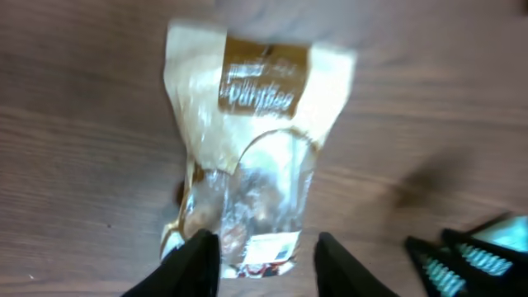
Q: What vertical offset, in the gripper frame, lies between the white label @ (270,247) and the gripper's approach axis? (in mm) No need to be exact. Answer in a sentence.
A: Aligning the fingers with the white label @ (270,247), as seen in the wrist camera, takes a vertical move of 118 mm down.
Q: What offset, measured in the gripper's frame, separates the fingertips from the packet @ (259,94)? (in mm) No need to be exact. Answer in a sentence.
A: Relative to the gripper's fingertips, the packet is positioned 4 mm left, 17 mm up and 141 mm forward.
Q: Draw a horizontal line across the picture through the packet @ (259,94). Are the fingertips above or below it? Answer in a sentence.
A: In the picture, the fingertips are below the packet @ (259,94).
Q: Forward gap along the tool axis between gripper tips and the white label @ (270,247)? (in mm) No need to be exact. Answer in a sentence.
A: The fingertips would draw even with the white label @ (270,247) after a forward move of 110 mm.
